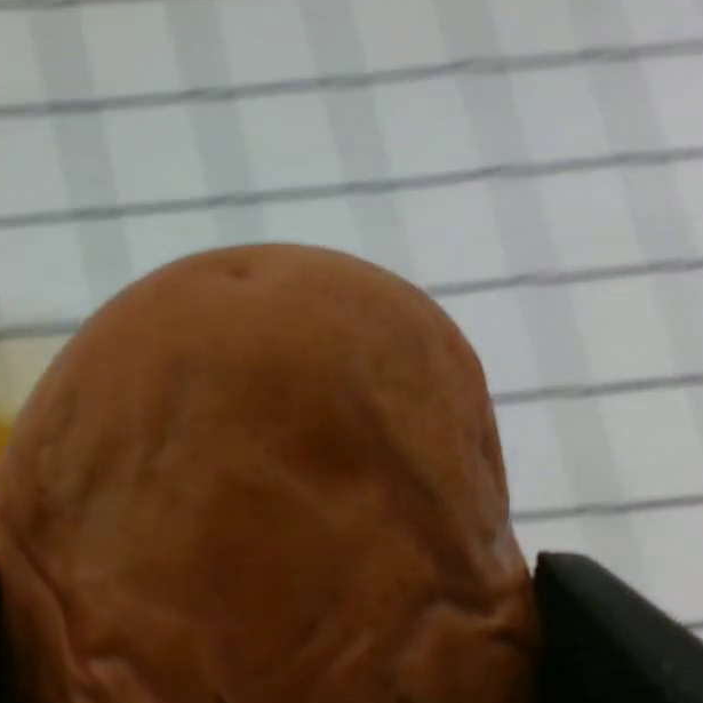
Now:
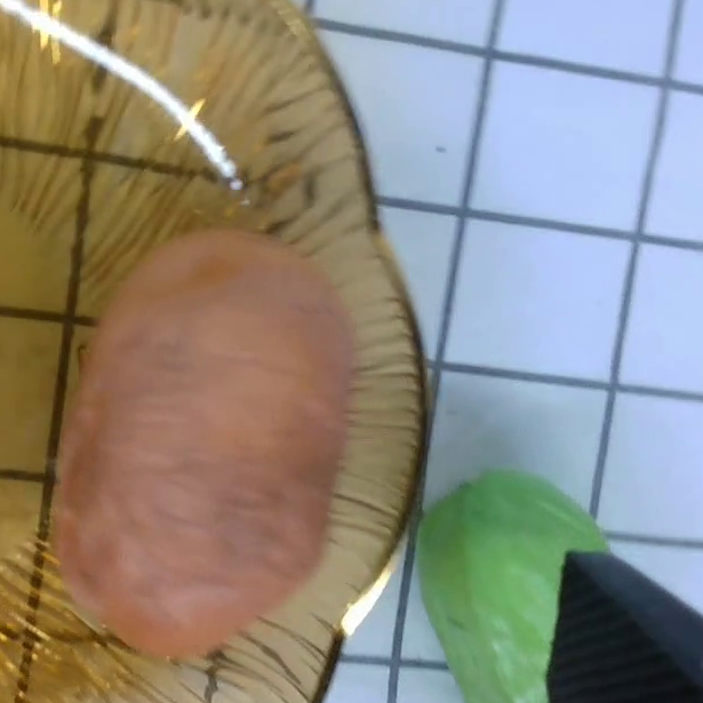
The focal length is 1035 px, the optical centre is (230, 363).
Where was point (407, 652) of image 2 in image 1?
out of view
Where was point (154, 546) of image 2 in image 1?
out of view
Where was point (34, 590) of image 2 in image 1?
out of view
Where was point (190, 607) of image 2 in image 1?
out of view
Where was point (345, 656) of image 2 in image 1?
out of view
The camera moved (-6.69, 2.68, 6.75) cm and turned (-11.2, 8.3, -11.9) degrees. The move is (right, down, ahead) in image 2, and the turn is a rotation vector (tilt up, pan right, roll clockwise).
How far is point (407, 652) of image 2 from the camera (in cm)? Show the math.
In image 1: out of view, so can't triangulate
Depth by eye ≈ 27.8 cm
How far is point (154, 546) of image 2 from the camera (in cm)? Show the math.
In image 1: out of view, so can't triangulate
Depth by eye ≈ 19.2 cm
